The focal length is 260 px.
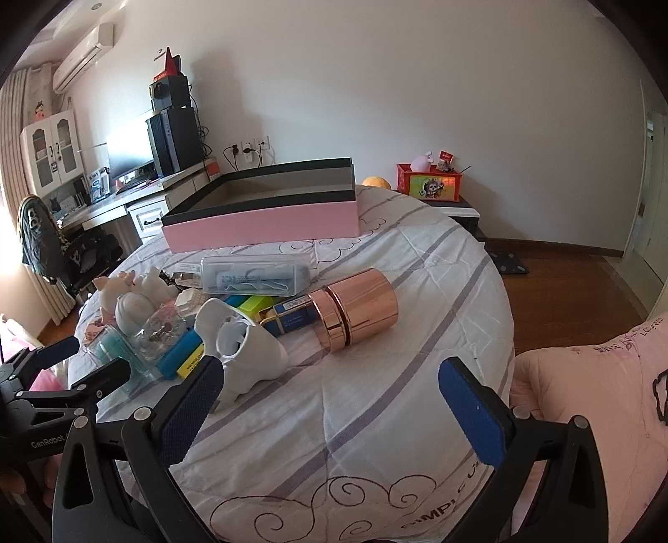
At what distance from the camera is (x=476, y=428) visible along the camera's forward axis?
0.07 m

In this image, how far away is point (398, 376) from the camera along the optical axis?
6.05 inches

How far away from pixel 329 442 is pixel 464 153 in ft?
5.41

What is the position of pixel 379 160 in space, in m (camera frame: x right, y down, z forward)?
(0.289, -0.727, 1.343)

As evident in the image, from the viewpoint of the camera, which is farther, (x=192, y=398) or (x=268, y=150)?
(x=268, y=150)

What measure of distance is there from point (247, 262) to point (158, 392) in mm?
133

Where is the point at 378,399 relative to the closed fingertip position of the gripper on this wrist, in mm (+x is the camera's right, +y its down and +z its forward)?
(28, 32, 14)

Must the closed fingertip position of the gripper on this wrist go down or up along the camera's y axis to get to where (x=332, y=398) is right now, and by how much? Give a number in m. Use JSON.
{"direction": "down", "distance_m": 0.032}

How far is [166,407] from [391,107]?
1545 mm

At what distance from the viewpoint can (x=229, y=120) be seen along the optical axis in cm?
122.4

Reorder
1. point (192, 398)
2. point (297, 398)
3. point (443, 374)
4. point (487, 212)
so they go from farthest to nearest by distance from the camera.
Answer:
point (487, 212) → point (297, 398) → point (443, 374) → point (192, 398)

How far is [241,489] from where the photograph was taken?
0.10m

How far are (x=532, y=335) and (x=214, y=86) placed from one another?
87.37 inches

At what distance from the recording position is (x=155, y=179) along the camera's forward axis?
1131 millimetres

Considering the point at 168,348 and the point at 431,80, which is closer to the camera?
the point at 168,348

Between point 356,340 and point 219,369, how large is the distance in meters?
0.10

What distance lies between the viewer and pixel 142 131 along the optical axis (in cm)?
109.1

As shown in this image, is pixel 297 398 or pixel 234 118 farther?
pixel 234 118

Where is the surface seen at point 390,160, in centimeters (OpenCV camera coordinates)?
(35.5, -72.9, 133.6)

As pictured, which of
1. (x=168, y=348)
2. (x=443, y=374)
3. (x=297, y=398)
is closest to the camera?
(x=443, y=374)

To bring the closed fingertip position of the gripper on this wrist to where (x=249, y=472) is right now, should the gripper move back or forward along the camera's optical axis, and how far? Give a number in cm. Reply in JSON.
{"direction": "back", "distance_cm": 2.0}

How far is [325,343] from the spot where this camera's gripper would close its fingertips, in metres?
0.05

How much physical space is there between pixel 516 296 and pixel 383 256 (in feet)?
4.46

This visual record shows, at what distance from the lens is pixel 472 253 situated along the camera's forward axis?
26.0 centimetres

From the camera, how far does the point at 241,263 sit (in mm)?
215

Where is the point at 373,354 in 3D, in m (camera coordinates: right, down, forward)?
(0.030, 0.047, 0.171)

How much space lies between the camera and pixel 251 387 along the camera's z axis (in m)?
0.16
